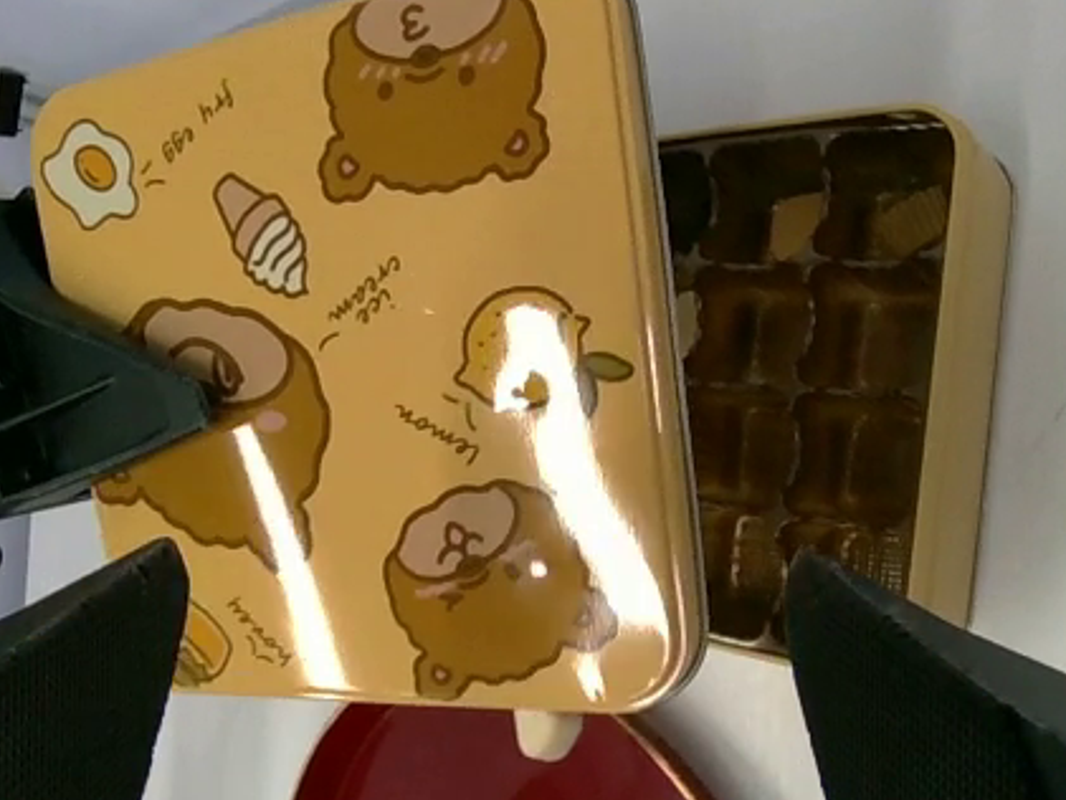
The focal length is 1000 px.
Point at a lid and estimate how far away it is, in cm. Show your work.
Position in the image: (376, 211)
Edge pixels: (322, 11), (420, 698)
Span in pixels = √((420 − 322)² + (698 − 11)²) = 694 px
Physical span ≈ 16.9 cm
Depth = focal length × physical span / span in pixels = 1000 × 16.9 / 694 = 24.4 cm
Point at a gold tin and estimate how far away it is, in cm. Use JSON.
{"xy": [836, 239], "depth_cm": 33.9}
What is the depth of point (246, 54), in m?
0.244
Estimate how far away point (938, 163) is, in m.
0.310
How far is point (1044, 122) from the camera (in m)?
0.330
